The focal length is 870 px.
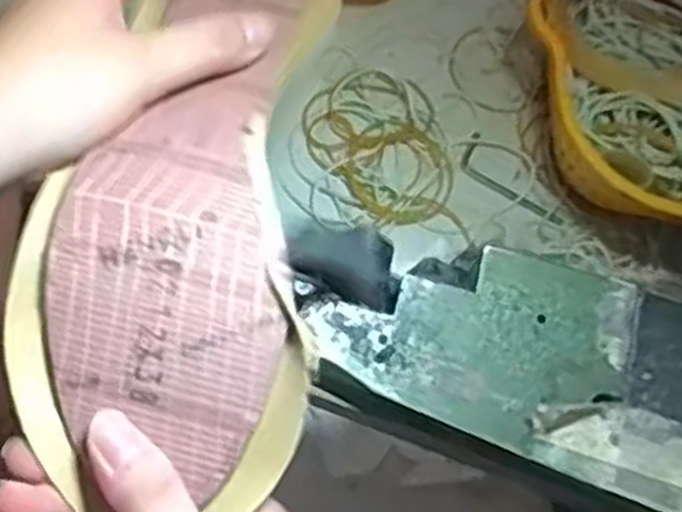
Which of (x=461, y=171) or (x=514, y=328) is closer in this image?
(x=514, y=328)

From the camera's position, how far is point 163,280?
27.8cm

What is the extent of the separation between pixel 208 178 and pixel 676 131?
0.278 m

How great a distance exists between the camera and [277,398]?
283 millimetres

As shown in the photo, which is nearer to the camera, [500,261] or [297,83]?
[500,261]

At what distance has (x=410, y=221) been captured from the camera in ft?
1.629

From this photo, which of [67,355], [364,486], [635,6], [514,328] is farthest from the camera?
[635,6]

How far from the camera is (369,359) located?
0.966 feet

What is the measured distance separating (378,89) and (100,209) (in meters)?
0.271

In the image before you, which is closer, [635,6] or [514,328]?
[514,328]

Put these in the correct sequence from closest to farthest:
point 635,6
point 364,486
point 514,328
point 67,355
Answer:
point 67,355, point 514,328, point 364,486, point 635,6

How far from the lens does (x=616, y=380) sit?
0.305 meters

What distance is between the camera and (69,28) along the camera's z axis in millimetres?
277

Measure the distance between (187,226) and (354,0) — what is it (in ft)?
0.984

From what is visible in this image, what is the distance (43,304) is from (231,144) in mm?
86

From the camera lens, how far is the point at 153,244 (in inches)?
11.02

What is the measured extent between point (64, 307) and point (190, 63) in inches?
3.82

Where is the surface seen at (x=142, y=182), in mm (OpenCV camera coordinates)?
(-68, -25, 288)

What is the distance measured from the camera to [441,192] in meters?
0.510

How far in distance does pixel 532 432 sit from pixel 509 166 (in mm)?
254

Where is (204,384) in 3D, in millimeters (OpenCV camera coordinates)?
(-44, 41, 278)

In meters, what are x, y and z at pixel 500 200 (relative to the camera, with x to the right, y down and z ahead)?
(0.089, -0.033, 0.516)

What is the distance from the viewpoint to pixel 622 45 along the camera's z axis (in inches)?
19.22
